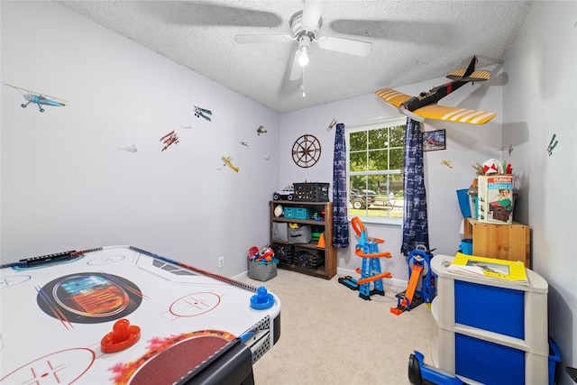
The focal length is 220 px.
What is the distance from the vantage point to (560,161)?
122cm

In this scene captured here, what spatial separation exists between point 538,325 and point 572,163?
842 mm

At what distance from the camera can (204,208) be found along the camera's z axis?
2582mm

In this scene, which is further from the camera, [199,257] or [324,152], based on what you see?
[324,152]

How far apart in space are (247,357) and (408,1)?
7.30 feet

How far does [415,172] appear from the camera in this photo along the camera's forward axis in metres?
2.61

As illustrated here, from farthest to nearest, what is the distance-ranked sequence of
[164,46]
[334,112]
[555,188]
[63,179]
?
[334,112], [164,46], [63,179], [555,188]

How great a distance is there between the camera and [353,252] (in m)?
3.14

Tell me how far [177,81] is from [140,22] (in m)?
0.58

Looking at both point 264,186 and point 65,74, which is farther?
point 264,186

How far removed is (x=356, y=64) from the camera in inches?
90.5

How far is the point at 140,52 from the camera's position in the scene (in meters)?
2.03

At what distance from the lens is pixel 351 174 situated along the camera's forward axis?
3.31 meters

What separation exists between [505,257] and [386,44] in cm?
195

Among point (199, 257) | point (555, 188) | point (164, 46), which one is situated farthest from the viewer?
point (199, 257)

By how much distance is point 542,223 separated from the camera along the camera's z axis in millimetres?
1405

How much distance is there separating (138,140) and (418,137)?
2959 mm

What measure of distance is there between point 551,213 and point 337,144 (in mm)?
2156

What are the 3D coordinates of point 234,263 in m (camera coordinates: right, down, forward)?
(-0.71, 0.94, 2.94)

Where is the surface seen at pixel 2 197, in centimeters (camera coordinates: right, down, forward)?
(-176, 3, 137)

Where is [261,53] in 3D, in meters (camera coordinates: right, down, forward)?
(-0.27, -1.34, 2.14)

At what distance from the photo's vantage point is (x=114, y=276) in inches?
44.7

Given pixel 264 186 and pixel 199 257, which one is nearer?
pixel 199 257
